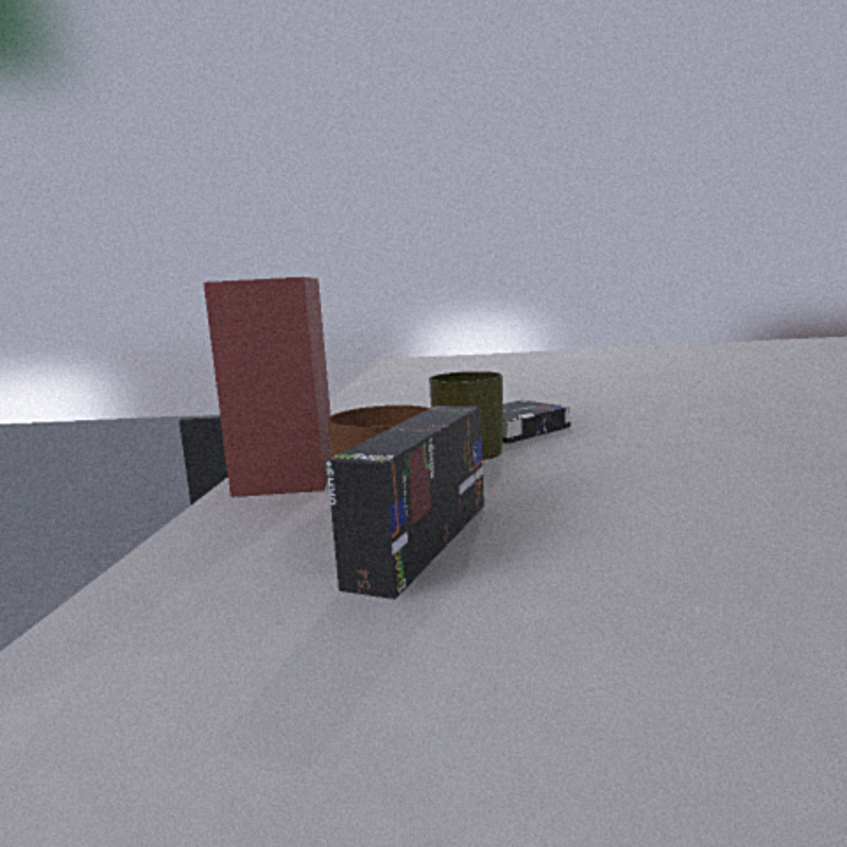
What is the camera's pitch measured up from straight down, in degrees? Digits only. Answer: 78
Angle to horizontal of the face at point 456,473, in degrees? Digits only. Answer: 90
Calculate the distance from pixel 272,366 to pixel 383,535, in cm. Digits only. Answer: 17.9
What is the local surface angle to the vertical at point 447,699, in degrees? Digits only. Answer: 90
